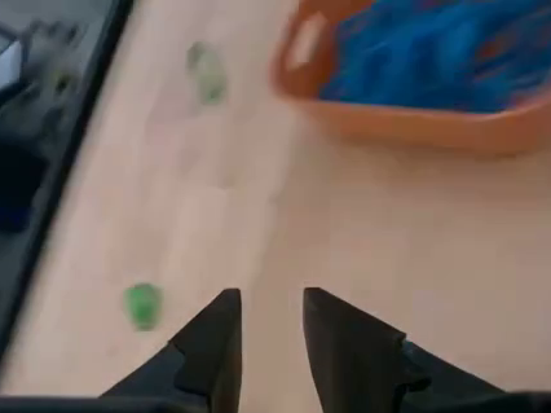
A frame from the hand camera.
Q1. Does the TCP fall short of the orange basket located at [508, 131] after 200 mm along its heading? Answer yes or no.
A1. no

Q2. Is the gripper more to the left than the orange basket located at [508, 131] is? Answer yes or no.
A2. yes

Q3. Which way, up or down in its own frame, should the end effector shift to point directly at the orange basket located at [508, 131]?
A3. up

